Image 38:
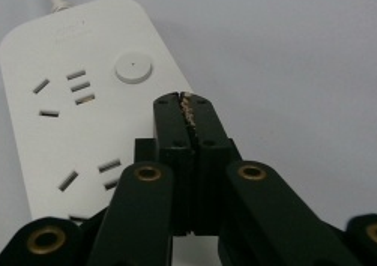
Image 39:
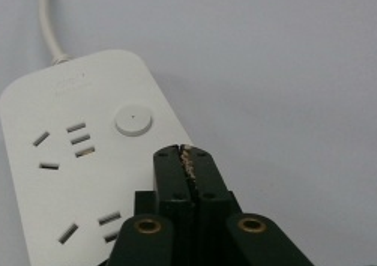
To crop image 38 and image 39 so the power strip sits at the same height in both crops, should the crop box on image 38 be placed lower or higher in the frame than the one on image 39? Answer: Higher
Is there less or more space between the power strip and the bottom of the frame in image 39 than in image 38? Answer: Less
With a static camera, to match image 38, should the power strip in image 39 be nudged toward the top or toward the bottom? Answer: Toward the top
